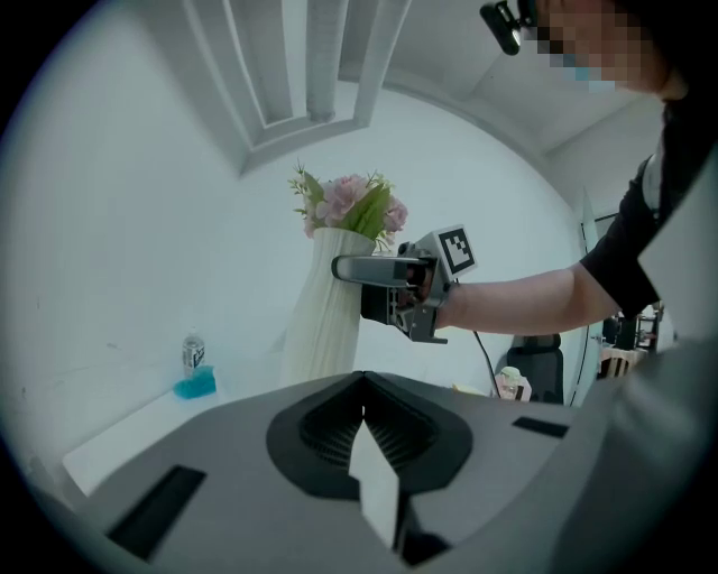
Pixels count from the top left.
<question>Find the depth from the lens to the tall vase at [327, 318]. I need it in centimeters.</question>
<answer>18.2cm</answer>
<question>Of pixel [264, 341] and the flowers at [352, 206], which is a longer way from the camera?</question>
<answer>pixel [264, 341]</answer>
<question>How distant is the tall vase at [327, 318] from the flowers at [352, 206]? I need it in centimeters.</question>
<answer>12.3cm</answer>
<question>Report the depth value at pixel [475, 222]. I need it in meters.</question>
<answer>0.735m</answer>
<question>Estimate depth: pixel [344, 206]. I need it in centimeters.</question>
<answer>16.5cm</answer>
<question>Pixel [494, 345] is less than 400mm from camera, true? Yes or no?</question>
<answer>no</answer>
